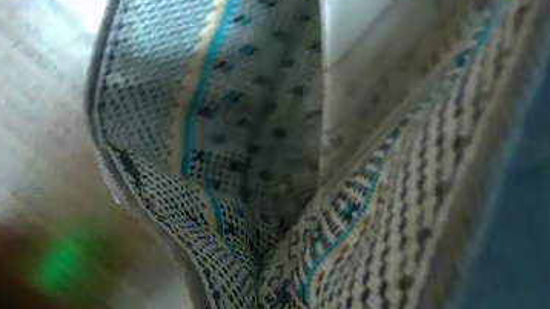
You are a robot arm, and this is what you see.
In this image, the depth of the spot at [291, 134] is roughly 0.123 meters.
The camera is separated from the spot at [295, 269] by 0.087 meters.
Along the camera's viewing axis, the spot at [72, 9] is 0.119 meters out.
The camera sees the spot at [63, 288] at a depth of 0.171 meters.
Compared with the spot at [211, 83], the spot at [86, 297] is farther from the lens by 0.053 meters.
